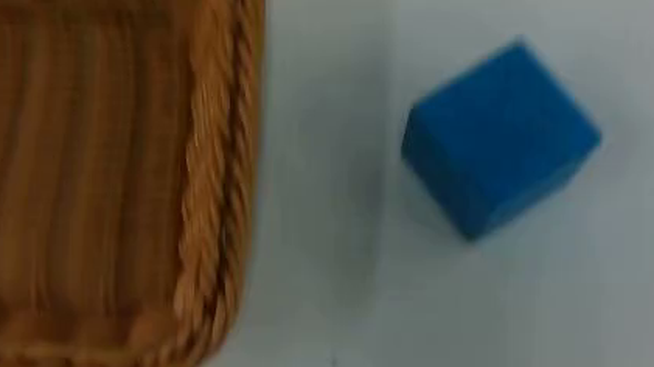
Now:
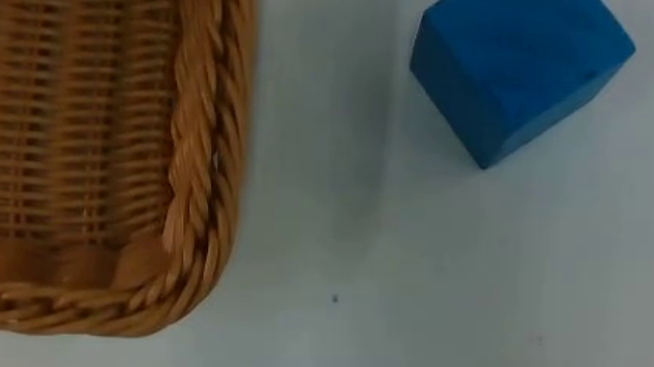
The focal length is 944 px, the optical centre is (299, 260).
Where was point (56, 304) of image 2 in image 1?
[76, 361]
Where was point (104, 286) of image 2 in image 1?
[120, 346]
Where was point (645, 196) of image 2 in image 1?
[621, 269]
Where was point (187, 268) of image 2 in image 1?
[196, 328]
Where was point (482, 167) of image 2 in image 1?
[470, 241]
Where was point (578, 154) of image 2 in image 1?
[557, 231]
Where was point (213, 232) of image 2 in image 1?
[221, 297]
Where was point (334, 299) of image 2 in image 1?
[333, 360]
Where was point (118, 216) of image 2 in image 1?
[132, 287]
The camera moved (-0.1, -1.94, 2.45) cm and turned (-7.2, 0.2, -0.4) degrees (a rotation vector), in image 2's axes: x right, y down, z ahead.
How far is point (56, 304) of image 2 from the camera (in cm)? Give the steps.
Match in image 1: (76, 361)
Lens distortion: small
Corrected for the turn = (76, 361) rotated by (7.2, -0.2, 0.4) degrees = (73, 240)
Parallax in y = 240 − 304 = -64 px
Pixels from centre = 240 − 260 = -20 px
Depth = (focal length × move down − pixels from centre × move ahead) / parallax = (944 × (-1.94) − (-20) × 2.45) / (-64) = (-1831.36 − (-49)) / (-64) = -1782.36 / (-64) = 27.8 cm
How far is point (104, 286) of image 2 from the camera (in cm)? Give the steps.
Match in image 1: (120, 346)
Lens distortion: small
Corrected for the turn = (120, 346) rotated by (7.2, -0.2, 0.4) degrees = (117, 226)
Parallax in y = 226 − 286 = -60 px
Pixels from centre = 226 − 260 = -34 px
Depth = (focal length × move down − pixels from centre × move ahead) / parallax = (944 × (-1.94) − (-34) × 2.45) / (-60) = (-1831.36 − (-83.3)) / (-60) = -1748.06 / (-60) = 29.1 cm
